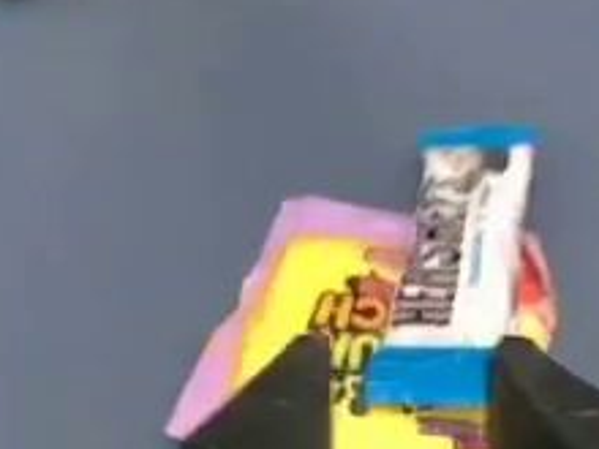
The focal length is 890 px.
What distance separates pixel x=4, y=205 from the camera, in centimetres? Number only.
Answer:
26.6
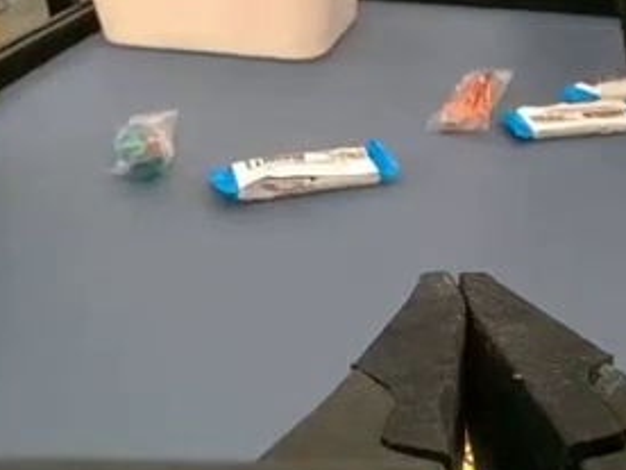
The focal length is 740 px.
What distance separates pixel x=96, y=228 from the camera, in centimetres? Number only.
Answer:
35.5
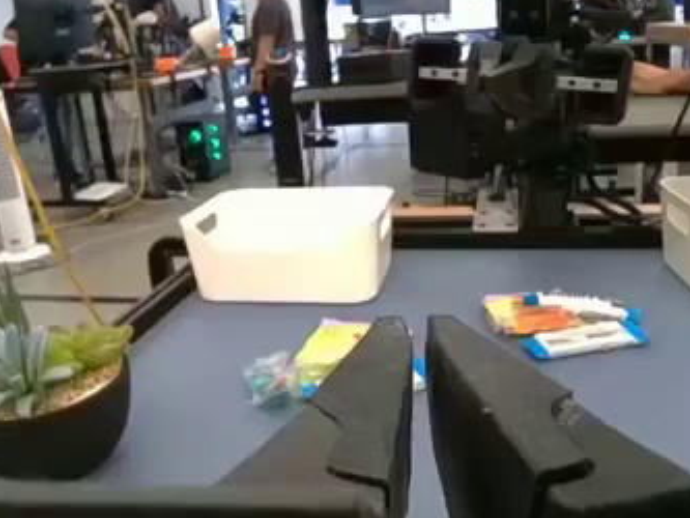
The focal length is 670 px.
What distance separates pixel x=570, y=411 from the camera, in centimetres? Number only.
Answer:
7.2
